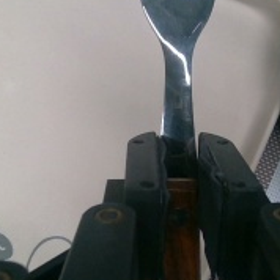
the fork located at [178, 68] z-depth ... 9.1 cm.
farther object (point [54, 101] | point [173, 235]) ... Point [54, 101].
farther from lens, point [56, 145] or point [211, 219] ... Point [56, 145].
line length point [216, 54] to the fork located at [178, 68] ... 10.0 cm.
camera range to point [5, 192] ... 19.1 cm.
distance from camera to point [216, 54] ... 18.2 cm.
